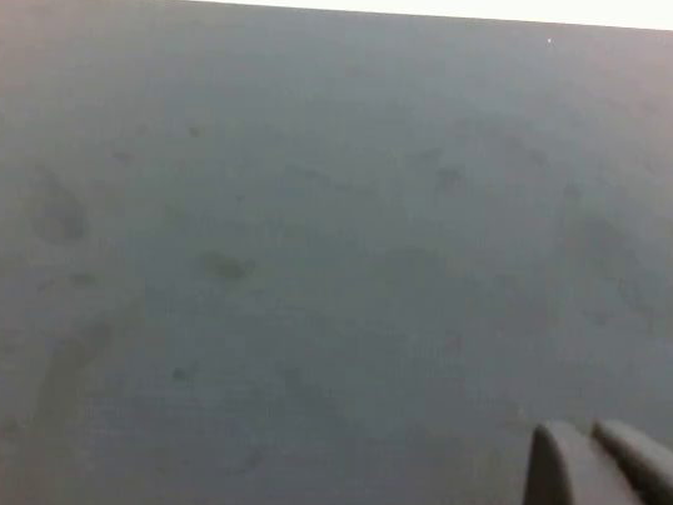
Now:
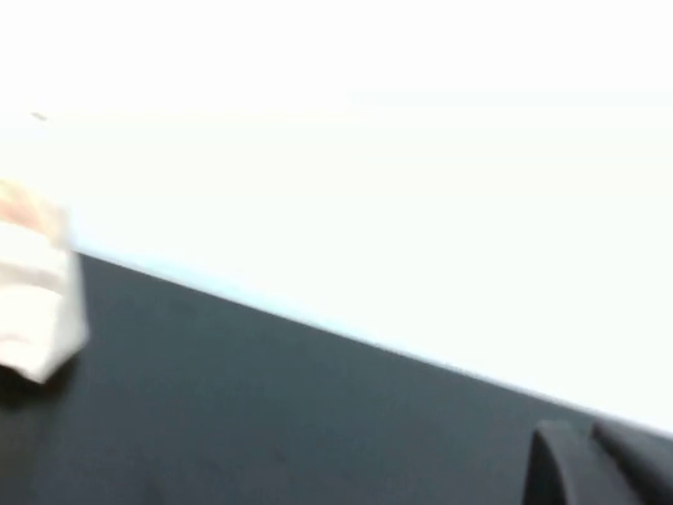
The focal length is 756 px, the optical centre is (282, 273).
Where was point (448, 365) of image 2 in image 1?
[376, 14]
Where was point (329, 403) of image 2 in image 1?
[250, 72]
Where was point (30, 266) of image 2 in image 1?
out of view
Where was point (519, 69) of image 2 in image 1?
out of view
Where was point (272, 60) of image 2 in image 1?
out of view
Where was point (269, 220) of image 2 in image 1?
out of view
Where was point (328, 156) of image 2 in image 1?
out of view
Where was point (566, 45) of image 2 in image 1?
out of view
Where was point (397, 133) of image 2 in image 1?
out of view
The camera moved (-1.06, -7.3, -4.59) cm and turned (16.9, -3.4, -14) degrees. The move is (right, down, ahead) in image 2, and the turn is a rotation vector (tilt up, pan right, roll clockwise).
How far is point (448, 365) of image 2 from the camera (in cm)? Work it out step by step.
In image 1: (376, 14)
Lens distortion: small
Corrected for the turn = (376, 14) rotated by (-16.9, 3.4, 14) degrees = (447, 277)
Disparity in y = 277 - 365 = -88 px
Pixels from centre = 277 - 273 = 4 px
Depth = (focal length · move down - pixels from centre · move ahead) / disparity = (756 · (-7.3) - 4 · (-4.59)) / (-88) = (-5518.8 - (-18.36)) / (-88) = -5500.44 / (-88) = 62.5 cm
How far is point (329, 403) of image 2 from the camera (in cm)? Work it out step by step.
In image 1: (250, 72)
Lens distortion: small
Corrected for the turn = (250, 72) rotated by (-16.9, 3.4, 14) degrees = (316, 301)
Disparity in y = 301 - 403 = -102 px
Pixels from centre = 301 - 273 = 28 px
Depth = (focal length · move down - pixels from centre · move ahead) / disparity = (756 · (-7.3) - 28 · (-4.59)) / (-102) = (-5518.8 - (-128.52)) / (-102) = -5390.28 / (-102) = 52.8 cm
